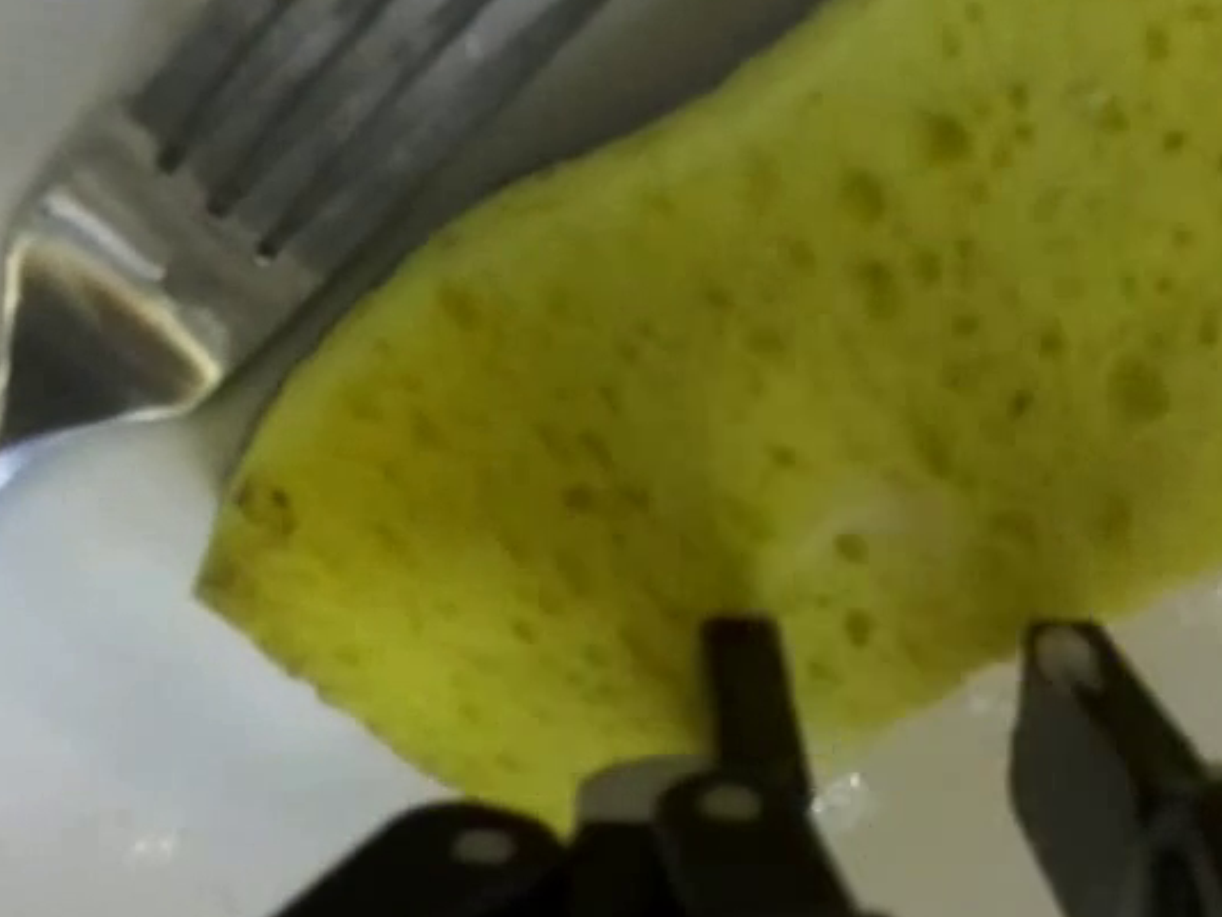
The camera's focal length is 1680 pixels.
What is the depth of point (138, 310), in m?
0.17
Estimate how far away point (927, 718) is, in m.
0.20
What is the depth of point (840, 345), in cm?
15.9
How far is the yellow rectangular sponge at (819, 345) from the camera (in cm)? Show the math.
Physical span ≈ 6.4 cm
Endpoints: (637, 133), (1055, 618)
Apparent span = √((1055 − 637)² + (618 − 133)²) = 640 px
Depth = focal length × physical span / apparent span = 1680 × 6.4 / 640 = 16.8 cm
